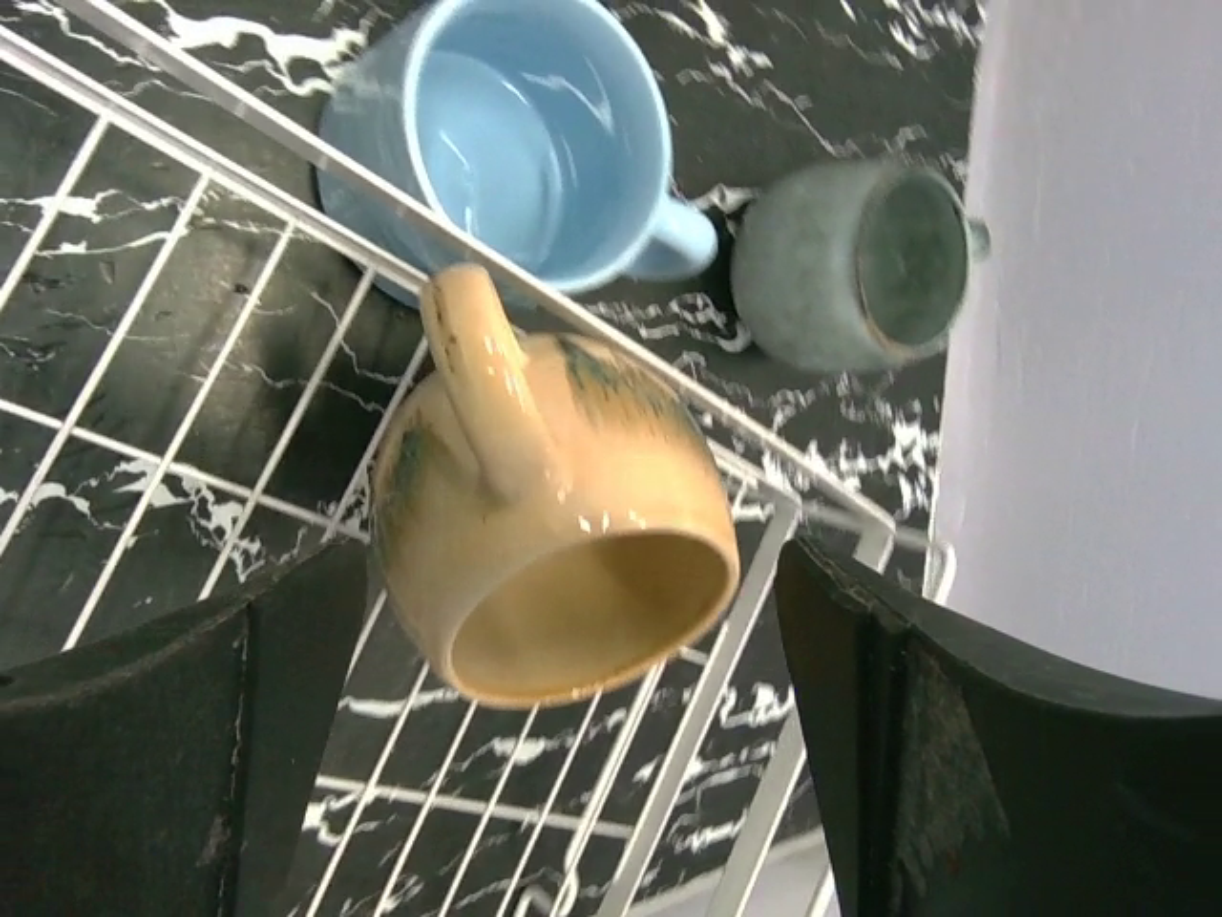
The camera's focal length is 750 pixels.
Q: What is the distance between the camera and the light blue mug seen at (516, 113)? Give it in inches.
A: 11.5 in from the camera.
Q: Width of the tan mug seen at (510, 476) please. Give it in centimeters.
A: Looks like 10.9 cm.
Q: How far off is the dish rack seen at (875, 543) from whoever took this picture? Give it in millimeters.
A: The dish rack seen at (875, 543) sits about 302 mm away.
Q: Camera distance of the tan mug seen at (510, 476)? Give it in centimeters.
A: Looks like 16.8 cm.
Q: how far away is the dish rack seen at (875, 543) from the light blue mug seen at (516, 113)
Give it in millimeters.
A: 221 mm or so.
